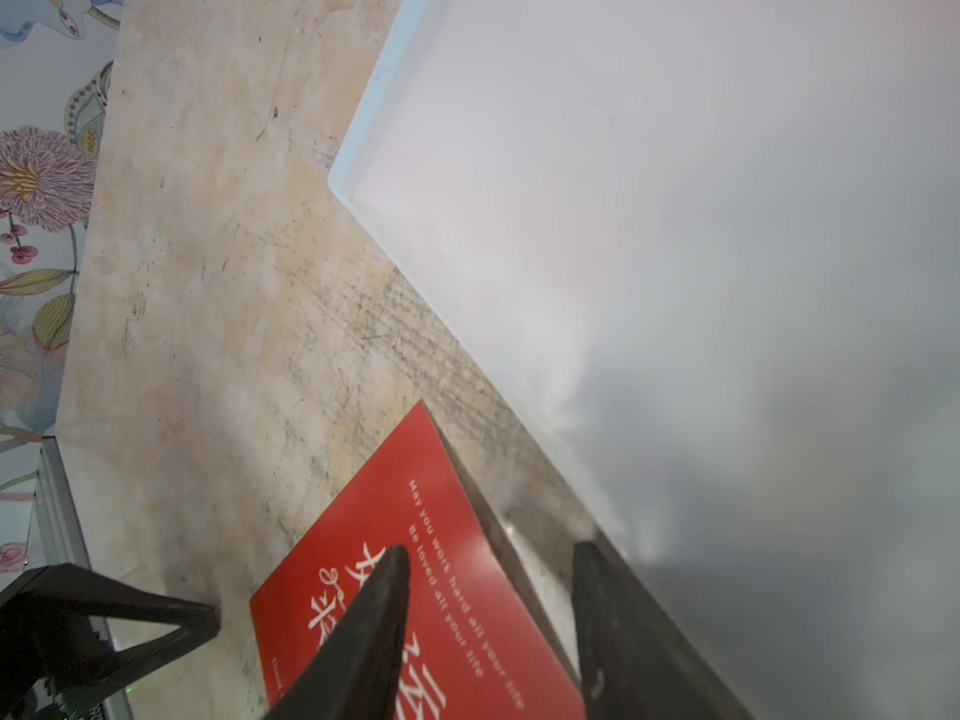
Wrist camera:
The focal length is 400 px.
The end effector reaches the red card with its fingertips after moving 0 cm to the left, 4 cm down and 0 cm forward.
